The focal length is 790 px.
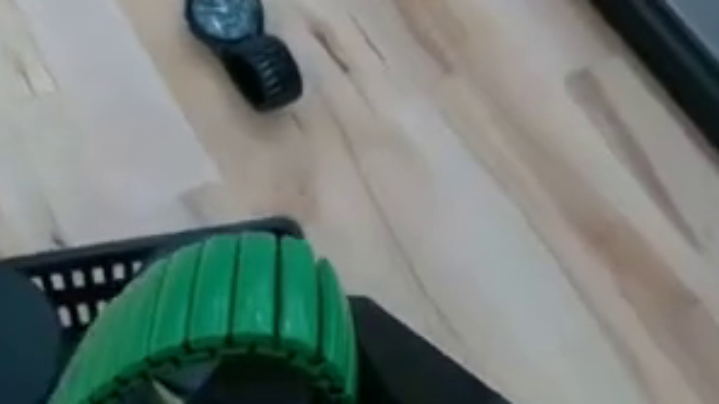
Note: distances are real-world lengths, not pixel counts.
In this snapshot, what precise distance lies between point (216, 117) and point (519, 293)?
15.2 centimetres

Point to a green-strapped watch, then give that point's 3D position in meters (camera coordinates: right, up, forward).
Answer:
(202, 337), at (-0.016, -0.014, 0.079)

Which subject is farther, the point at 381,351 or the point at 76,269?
the point at 76,269

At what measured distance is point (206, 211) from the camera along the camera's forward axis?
326 millimetres

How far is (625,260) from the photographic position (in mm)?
371

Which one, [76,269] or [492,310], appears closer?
[76,269]

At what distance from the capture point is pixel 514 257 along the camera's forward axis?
0.356 meters

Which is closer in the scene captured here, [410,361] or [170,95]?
[410,361]

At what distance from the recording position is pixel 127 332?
86mm

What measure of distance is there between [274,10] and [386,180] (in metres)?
0.102

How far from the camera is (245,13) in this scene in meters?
0.355

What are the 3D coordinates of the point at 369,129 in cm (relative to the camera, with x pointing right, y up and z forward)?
(0.3, 3.3, 36.5)

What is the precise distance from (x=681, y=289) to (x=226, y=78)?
8.82 inches

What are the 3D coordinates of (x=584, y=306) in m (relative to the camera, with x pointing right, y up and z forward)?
(0.095, -0.045, 0.355)

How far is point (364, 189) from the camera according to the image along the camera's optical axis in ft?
1.151

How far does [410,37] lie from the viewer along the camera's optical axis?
395mm

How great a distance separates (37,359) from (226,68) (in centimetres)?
19.7

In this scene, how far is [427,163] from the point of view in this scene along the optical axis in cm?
36.5
